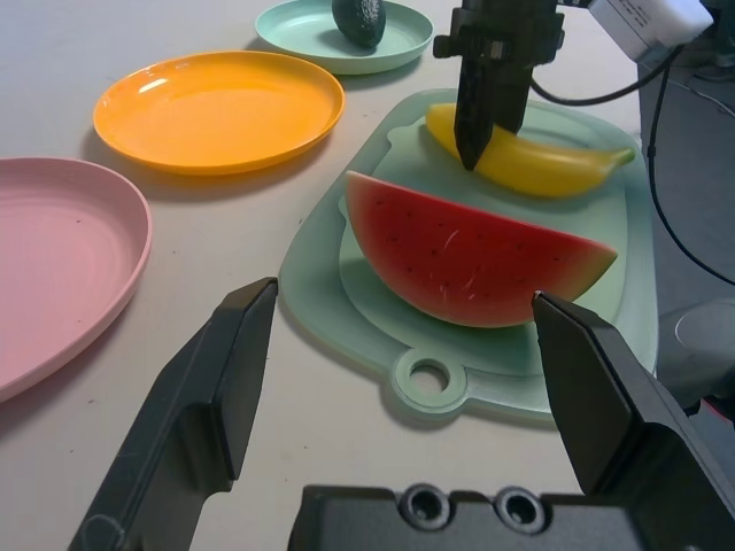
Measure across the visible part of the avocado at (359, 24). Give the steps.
Real size ~ 5.4 cm
Opposite edges: (337, 24), (385, 24)
Size in pixels = 385 - 337 = 48 px
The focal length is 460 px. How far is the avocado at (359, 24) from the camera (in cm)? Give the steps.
Depth = focal length * real size / size in pixels = 460 * 5.4 / 48 = 51.8 cm
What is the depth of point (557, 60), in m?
0.523
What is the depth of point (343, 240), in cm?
28.6
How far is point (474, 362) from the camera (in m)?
0.225
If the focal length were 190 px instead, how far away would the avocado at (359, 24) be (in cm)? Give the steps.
Depth = focal length * real size / size in pixels = 190 * 5.4 / 48 = 21.4 cm
